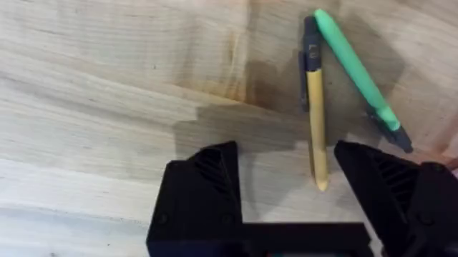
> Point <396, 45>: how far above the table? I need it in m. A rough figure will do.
Relative to the table, the height of point <396, 45> is 0.00 metres.
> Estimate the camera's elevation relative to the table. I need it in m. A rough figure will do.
The lens's height over the table is 0.17 metres.
